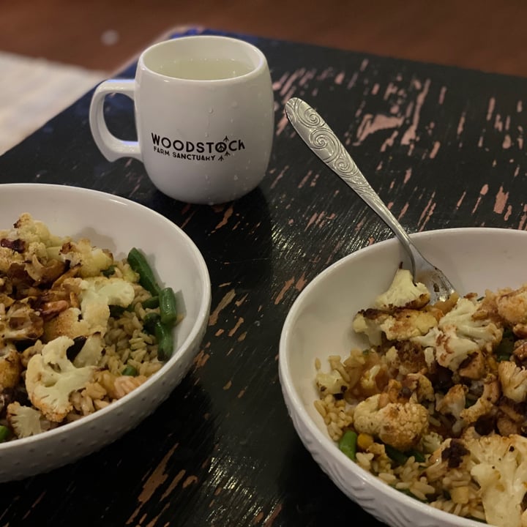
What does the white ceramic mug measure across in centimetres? 11.6 cm
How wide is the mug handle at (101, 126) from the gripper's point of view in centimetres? 3.3 cm
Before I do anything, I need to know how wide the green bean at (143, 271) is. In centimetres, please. 0.8 cm
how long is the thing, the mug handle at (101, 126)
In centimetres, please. 5.3 cm
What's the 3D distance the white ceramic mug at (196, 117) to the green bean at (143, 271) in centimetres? 10.8 cm
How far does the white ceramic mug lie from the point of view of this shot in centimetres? 61.8 cm
